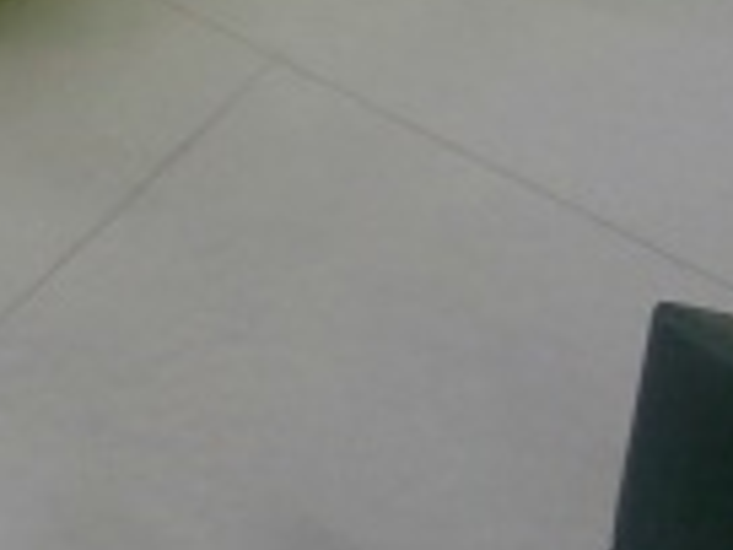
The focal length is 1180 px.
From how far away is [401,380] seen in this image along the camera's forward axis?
146mm

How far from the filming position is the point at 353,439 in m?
0.140

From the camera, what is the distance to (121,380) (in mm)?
139

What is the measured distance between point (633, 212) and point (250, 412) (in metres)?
0.060

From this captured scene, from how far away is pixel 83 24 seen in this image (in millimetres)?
176

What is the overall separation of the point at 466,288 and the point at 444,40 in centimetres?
4.6

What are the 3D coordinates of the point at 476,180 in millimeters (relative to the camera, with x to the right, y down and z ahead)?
(14, -13, 168)

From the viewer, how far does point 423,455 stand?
141 millimetres

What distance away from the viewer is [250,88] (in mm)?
172

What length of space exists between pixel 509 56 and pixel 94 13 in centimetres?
6.2

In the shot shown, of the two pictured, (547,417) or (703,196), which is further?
(703,196)

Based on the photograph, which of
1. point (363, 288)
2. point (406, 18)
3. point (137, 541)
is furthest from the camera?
point (406, 18)

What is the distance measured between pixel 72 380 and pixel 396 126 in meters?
0.061

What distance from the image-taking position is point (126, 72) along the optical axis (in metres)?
0.171

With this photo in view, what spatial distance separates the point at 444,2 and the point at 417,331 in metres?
0.062

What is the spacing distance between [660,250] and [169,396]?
6.7 cm

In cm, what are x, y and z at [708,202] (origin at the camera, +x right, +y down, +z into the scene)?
(4.3, -0.9, 17.2)

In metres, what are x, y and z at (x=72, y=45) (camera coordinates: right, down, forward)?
(-0.044, -0.035, 0.173)

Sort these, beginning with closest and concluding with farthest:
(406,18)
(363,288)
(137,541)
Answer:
(137,541) < (363,288) < (406,18)

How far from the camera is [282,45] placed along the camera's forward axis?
17.9 cm

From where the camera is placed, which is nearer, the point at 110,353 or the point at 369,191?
the point at 110,353

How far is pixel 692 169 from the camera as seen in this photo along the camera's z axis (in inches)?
6.91
